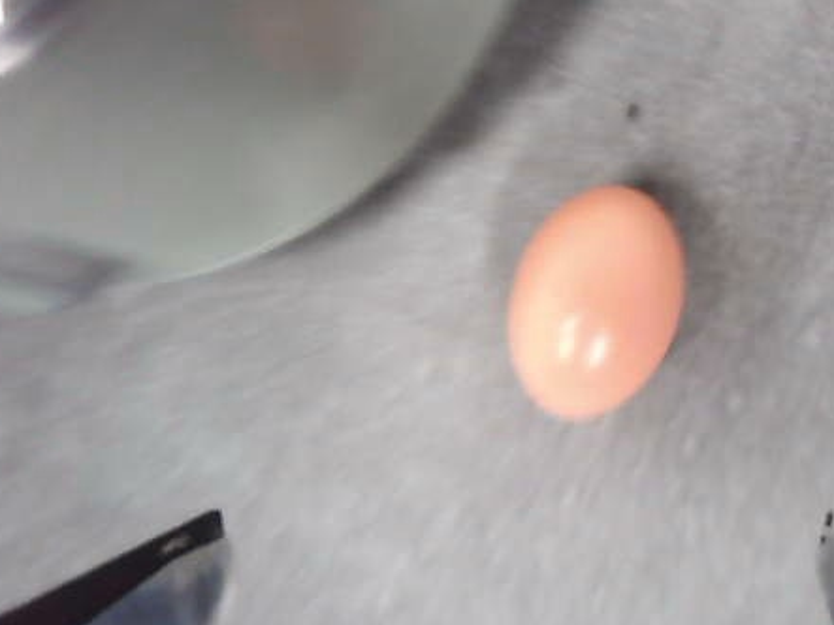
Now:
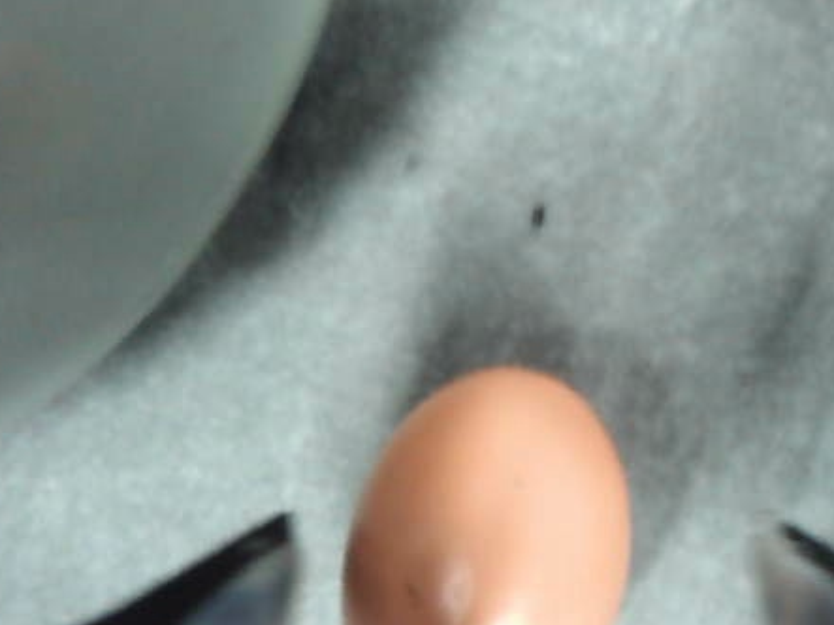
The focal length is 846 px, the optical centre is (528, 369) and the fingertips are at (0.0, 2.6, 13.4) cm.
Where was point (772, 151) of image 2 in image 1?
[781, 66]
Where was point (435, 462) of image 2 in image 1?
[565, 256]
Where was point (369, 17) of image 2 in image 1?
out of view
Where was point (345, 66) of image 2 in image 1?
[519, 25]
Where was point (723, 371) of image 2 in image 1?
[748, 204]
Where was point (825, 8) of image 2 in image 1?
out of view
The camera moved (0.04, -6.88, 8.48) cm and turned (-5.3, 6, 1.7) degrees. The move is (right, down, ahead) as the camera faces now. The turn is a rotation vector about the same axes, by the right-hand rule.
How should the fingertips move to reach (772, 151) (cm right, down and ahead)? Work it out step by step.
Match in image 1: (781, 66)
Lens distortion: small
With the camera's turn undone = (781, 66) rotated by (5.3, -6, -1.7) degrees = (685, -23)
Disparity in y = -23 − 151 = -174 px
Pixels from centre = -23 − 369 = -392 px
Depth = (focal length × move down − pixels from centre × move ahead) / disparity = (846 × (-6.88) − (-392) × 8.48) / (-174) = (-5820.48 − (-3324.16)) / (-174) = -2496.32 / (-174) = 14.3 cm
Right of the camera = (x − centre x) × depth / focal length = (772 − 528) × 14.3 / 846 = 4.1 cm
Down from the camera = (y − centre y) × depth / focal length = (151 − 369) × 14.3 / 846 = -3.7 cm
Offset = (right, down, depth) − fingertips = (4.1, -3.7, 14.3) − (0.0, 2.6, 13.4) = (4.1, -6.3, 0.9) cm
Would closing now pinch that exact spot? no
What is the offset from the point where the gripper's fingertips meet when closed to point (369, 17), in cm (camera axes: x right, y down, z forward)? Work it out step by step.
Match in image 1: out of view, so can't triangulate
Depth ≈ 15.0 cm
Right of the camera = (x − centre x) × depth / focal length = (369 − 528) × 15.0 / 846 = -2.8 cm
Down from the camera = (y − centre y) × depth / focal length = (17 − 369) × 15.0 / 846 = -6.2 cm
Offset = (right, down, depth) − fingertips = (-2.8, -6.2, 15.0) − (0.0, 2.6, 13.4) = (-2.8, -8.8, 1.6) cm
Would closing now pinch that exact spot? no
